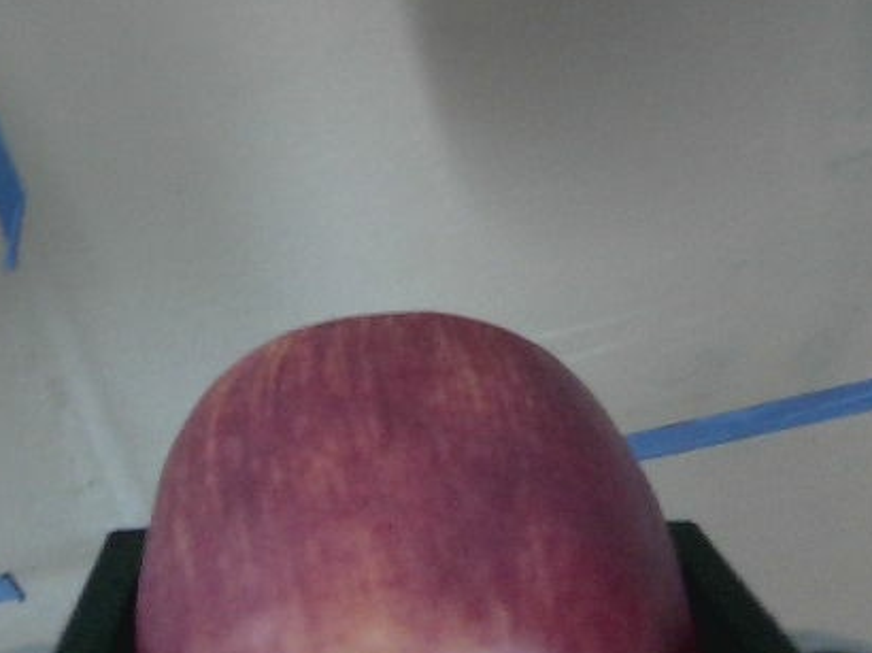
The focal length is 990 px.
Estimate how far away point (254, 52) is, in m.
0.246
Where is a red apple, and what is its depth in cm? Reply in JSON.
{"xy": [409, 526], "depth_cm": 10.7}
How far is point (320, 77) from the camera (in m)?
0.247
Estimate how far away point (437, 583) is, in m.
0.103
